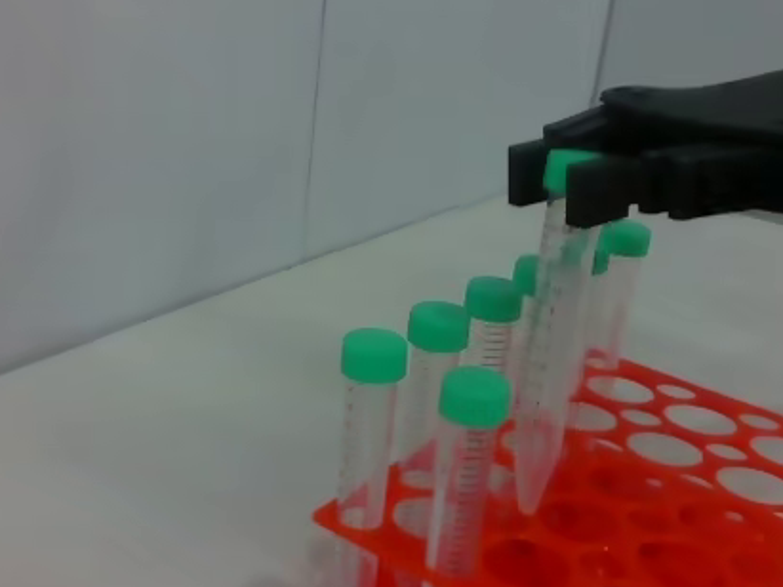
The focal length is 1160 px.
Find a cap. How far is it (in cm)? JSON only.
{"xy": [372, 353], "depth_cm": 35.2}
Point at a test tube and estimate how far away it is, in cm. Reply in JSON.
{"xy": [475, 401], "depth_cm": 33.2}
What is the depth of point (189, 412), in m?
0.551
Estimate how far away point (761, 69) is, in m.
0.906
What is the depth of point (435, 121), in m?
0.812
